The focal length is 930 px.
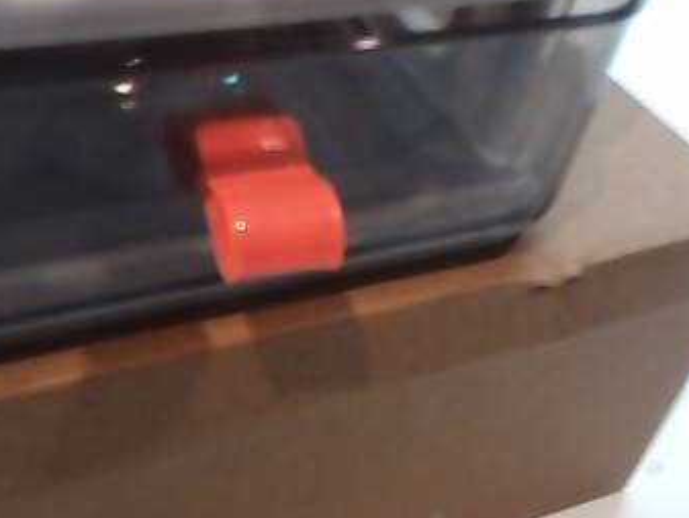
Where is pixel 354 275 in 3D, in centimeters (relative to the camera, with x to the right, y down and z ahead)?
(0.2, 0.3, 16.3)

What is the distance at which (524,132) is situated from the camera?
0.526 ft

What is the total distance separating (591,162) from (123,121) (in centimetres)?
11.1

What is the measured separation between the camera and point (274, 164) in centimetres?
13.1

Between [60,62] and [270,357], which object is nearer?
[60,62]

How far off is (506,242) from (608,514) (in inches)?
4.13

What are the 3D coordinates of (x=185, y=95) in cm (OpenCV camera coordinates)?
(-2.2, -2.3, 12.8)

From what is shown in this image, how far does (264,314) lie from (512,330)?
5.3cm

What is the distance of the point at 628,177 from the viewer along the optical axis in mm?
198

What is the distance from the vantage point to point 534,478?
0.225m

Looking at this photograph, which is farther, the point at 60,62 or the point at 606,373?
the point at 606,373

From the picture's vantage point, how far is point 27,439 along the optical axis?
5.55 inches

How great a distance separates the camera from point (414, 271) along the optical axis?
0.168 metres

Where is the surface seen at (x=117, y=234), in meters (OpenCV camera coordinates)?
(-0.034, -0.004, 0.136)

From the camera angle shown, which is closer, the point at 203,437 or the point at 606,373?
the point at 203,437

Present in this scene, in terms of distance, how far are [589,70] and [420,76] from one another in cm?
3.4

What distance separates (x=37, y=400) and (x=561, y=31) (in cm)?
10.0

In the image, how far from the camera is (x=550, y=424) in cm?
21.2

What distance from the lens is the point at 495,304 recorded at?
0.173 metres

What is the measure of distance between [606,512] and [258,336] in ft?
0.445

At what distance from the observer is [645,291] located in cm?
19.2

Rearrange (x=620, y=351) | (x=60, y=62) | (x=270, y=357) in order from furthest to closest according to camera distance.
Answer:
(x=620, y=351) → (x=270, y=357) → (x=60, y=62)

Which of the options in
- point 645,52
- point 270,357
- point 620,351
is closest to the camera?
point 270,357
